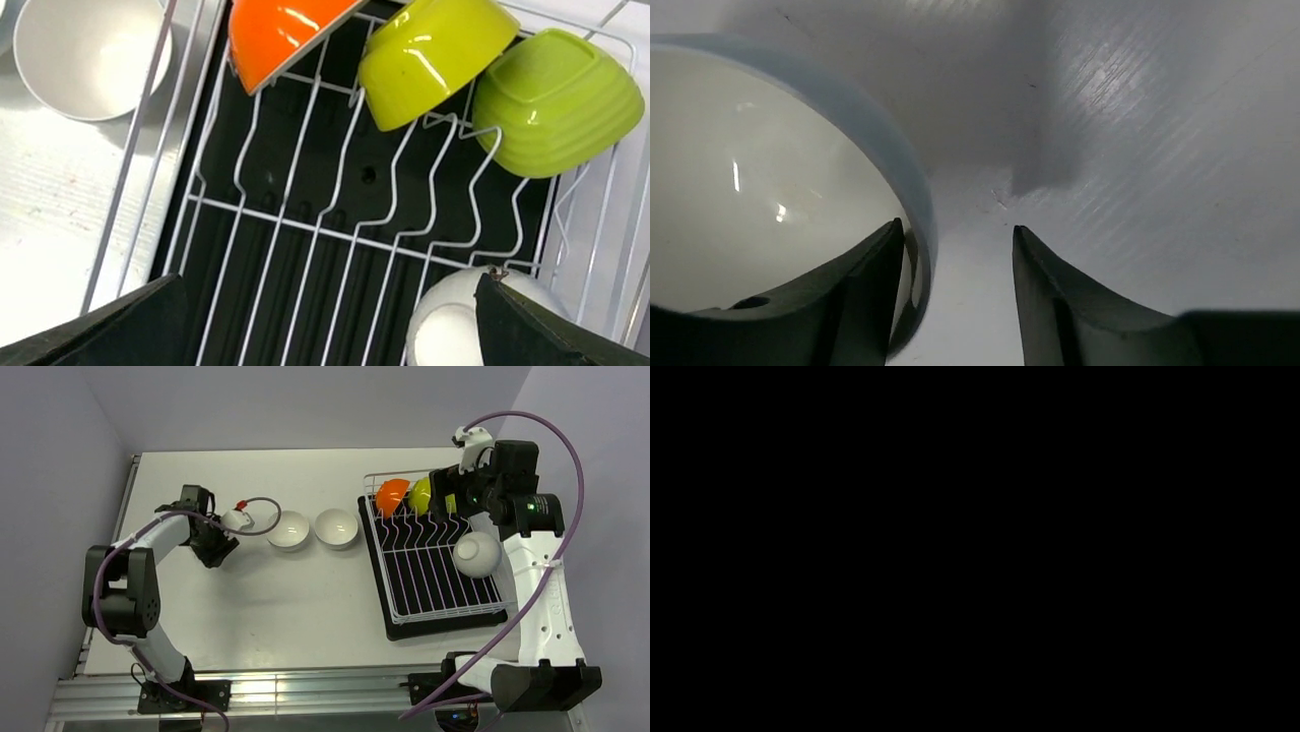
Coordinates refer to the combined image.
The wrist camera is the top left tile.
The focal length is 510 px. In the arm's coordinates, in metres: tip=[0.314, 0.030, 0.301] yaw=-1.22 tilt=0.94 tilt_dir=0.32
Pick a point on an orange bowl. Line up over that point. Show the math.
Orange bowl: at (305, 2)
Where the gripper would land: (330, 268)
Offset right in the image ~ -0.015 m
Offset up in the image ~ 0.152 m
Image right, in the arm's axes = (cos(yaw), sin(yaw)) = (cos(-1.22), sin(-1.22)) = (0.344, -0.939)
Image up, in the arm's axes = (-sin(yaw), cos(yaw)) = (0.939, 0.344)
Move = offset right * image right + offset up * image up = -0.015 * (0.344, -0.939) + 0.152 * (0.939, 0.344) = (0.138, 0.066) m
New position = tip + move = (0.314, 0.030) + (0.138, 0.066) = (0.452, 0.096) m
Distance to move = sqrt(0.138**2 + 0.066**2) = 0.153 m
Lined up already (within 0.02 m)? 0.153 >= 0.02, so no
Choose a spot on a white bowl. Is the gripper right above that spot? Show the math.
White bowl: at (453, 352)
Where the gripper would land: (330, 268)
Offset right in the image ~ 0.074 m
Offset up in the image ~ -0.048 m
Image right, in the arm's axes = (cos(yaw), sin(yaw)) = (cos(-1.22), sin(-1.22)) = (0.344, -0.939)
Image up, in the arm's axes = (-sin(yaw), cos(yaw)) = (0.939, 0.344)
Move = offset right * image right + offset up * image up = 0.074 * (0.344, -0.939) + (-0.048) * (0.939, 0.344) = (-0.020, -0.086) m
New position = tip + move = (0.314, 0.030) + (-0.020, -0.086) = (0.294, -0.056) m
Distance to move = sqrt((-0.020)**2 + (-0.086)**2) = 0.088 m
Lined up (within 0.02 m)? 0.088 >= 0.02, so no
